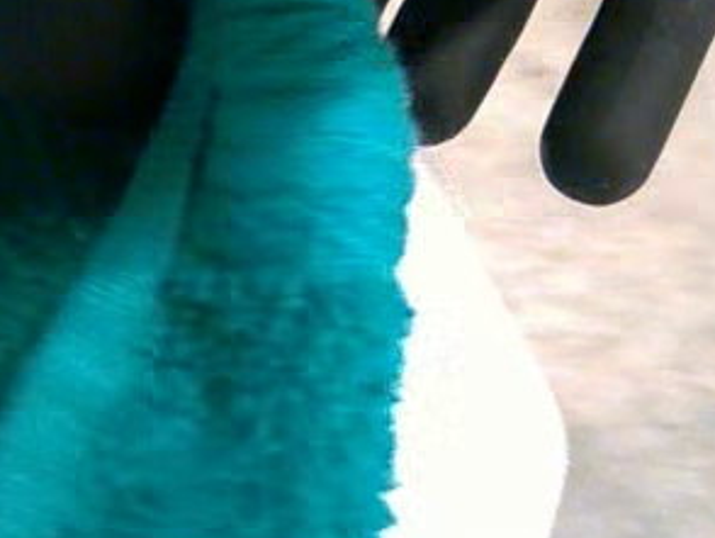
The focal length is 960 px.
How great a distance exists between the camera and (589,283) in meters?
0.657

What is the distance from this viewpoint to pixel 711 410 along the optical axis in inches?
25.94

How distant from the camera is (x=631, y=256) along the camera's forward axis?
2.095ft

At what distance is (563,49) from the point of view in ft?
1.978

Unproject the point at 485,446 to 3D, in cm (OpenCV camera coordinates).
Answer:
(7.6, 10.5, 59.4)

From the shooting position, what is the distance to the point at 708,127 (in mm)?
588

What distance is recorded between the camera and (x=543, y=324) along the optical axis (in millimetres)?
683

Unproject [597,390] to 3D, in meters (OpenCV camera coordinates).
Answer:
(0.165, 0.083, 0.688)

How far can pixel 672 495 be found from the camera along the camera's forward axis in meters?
0.695

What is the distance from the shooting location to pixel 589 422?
27.50 inches

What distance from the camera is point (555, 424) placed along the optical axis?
2.290 feet
